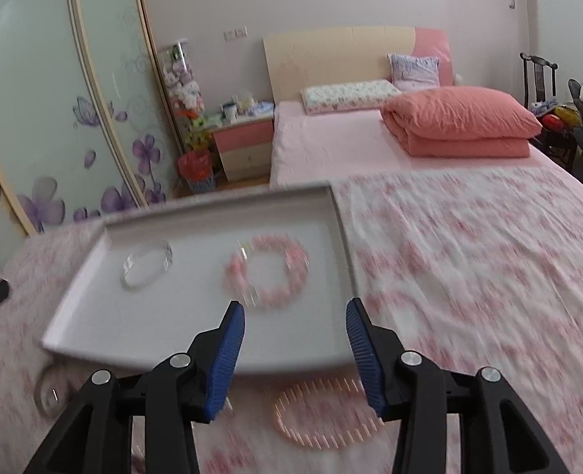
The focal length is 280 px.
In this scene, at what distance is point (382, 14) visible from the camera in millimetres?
1552

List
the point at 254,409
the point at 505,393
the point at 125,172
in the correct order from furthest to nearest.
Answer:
the point at 125,172 > the point at 254,409 > the point at 505,393

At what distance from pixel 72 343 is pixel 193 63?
2.250 meters

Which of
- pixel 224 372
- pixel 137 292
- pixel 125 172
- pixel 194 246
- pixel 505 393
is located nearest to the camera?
pixel 505 393

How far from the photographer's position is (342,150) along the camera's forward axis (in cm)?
117.7

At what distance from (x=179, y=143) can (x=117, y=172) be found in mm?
907

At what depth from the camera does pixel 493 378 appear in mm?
57

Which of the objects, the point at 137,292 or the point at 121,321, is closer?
the point at 121,321

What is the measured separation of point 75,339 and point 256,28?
222.4 centimetres

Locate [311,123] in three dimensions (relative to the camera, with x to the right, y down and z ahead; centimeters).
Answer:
(11.2, -65.7, 151.2)

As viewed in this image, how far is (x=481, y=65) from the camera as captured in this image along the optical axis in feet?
5.603

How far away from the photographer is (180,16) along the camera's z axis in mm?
1532

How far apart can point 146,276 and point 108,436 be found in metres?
0.270

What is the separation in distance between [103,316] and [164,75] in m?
2.113

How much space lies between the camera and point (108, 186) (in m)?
1.299

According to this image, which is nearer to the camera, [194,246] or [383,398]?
[383,398]

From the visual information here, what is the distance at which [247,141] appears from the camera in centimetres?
190.4

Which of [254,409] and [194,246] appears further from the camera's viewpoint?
[194,246]

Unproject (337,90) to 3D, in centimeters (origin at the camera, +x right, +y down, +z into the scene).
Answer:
(31.5, -101.0, 170.9)

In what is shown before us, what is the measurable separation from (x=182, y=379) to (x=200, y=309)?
0.587ft

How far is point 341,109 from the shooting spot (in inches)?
63.13

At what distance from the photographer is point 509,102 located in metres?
0.857

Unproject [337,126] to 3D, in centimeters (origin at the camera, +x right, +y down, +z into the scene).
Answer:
(24.8, -60.6, 142.1)
